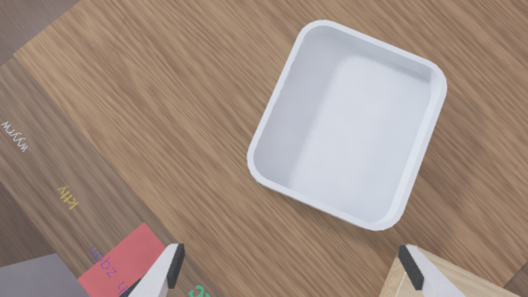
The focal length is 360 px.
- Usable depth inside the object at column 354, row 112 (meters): 0.015
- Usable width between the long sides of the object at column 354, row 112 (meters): 0.105
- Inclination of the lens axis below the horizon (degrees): 82
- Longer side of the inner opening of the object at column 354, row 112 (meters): 0.120
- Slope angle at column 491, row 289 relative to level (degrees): 0
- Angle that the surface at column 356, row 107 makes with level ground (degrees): 0
